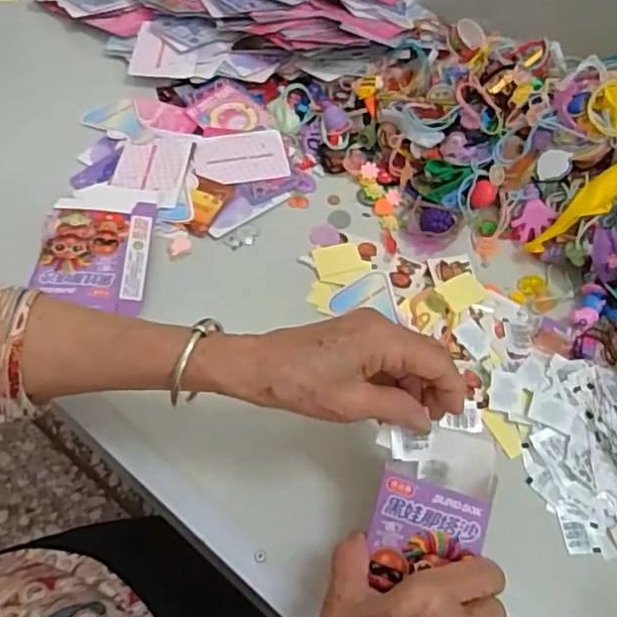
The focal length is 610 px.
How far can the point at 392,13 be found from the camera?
25.90 inches

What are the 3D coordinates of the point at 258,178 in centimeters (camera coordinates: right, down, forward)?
(-4.8, -12.6, 58.7)

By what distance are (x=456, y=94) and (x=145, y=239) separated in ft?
1.055

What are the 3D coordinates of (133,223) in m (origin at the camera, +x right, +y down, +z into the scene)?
(-0.151, -0.073, 0.530)

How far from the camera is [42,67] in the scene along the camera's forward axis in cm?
66.7

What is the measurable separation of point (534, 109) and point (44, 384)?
46.4cm

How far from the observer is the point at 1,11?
714mm

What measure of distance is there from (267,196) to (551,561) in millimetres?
378

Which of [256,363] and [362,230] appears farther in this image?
[362,230]

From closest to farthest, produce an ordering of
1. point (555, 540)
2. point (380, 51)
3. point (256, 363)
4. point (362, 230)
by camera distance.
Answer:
1. point (256, 363)
2. point (555, 540)
3. point (362, 230)
4. point (380, 51)

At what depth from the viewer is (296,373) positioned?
0.323m

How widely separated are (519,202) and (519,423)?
8.20 inches

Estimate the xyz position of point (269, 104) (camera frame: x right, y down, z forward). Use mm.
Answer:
(-41, -213, 635)

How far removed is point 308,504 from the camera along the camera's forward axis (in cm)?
43.0

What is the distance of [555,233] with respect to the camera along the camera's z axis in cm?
53.4

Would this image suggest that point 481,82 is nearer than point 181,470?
No

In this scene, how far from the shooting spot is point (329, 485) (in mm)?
440

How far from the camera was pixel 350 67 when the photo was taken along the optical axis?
24.42 inches

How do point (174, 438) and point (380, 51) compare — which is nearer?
point (174, 438)

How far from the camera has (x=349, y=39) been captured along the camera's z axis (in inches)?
23.66

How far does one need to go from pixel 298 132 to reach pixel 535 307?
28.5cm

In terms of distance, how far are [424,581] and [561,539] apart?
0.518ft

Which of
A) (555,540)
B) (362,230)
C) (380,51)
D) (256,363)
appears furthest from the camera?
(380,51)
